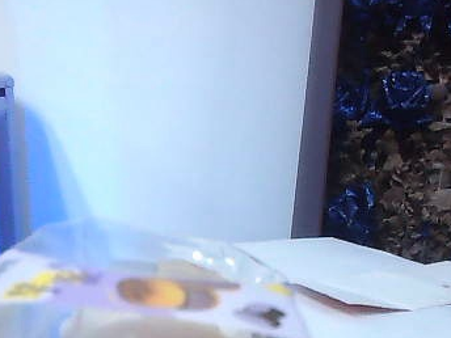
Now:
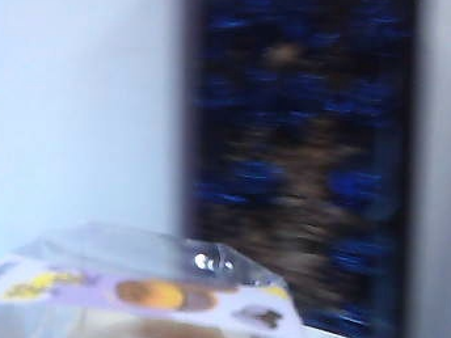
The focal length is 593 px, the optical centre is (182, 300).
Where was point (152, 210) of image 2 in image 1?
[276, 133]
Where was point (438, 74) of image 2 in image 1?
out of view
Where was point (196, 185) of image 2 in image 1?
[332, 98]
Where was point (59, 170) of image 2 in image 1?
[180, 82]
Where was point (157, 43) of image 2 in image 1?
out of view
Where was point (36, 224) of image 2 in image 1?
[150, 140]
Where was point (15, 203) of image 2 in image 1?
[131, 116]
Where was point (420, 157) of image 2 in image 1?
out of view
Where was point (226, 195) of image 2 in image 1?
[366, 113]
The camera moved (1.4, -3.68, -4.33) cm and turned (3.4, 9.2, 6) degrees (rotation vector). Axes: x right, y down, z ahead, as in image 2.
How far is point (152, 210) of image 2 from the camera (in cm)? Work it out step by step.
Same point in image 1: (276, 133)
Lens distortion: small
With the camera's turn undone = (276, 133) rotated by (-3.4, -9.2, -6) degrees = (164, 168)
Disparity in y = 168 − 210 = -42 px
Pixels from centre = 168 − 300 = -132 px
Depth = (focal length × move down − pixels from centre × move ahead) / disparity = (593 × (-3.68) − (-132) × (-4.33)) / (-42) = (-2182.24 − 571.56) / (-42) = -2753.8 / (-42) = 65.6 cm
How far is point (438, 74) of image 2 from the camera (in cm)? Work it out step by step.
Same point in image 1: out of view, so can't triangulate
Depth by eye ≈ 66.1 cm
